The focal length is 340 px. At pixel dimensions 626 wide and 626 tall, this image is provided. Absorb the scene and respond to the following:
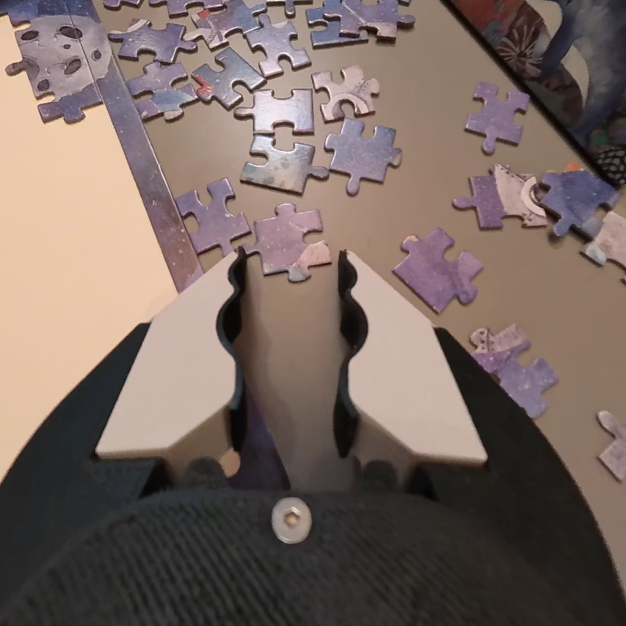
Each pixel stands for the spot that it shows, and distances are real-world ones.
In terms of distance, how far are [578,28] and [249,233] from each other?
0.572 feet

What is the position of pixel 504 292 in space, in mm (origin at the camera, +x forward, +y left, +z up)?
(157, -84, 11)

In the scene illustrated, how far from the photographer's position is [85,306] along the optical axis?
144 millimetres

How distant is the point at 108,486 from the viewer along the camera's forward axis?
58 mm

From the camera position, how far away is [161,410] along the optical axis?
0.07 metres

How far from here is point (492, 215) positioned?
162mm

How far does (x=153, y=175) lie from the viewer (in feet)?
0.52

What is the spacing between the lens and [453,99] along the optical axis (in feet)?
0.57

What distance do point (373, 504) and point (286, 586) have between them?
1.6 cm

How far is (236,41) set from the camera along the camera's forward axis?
175 mm

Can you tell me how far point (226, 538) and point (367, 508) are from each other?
0.02 metres

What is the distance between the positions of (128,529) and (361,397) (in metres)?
0.05

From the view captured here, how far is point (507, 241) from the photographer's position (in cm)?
16.1

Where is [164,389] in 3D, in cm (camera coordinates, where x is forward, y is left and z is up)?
(7.4, 3.2, -1.6)

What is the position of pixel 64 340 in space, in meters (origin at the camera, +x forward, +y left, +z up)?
(0.141, 0.106, -0.011)

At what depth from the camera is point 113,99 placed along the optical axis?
16.3 cm
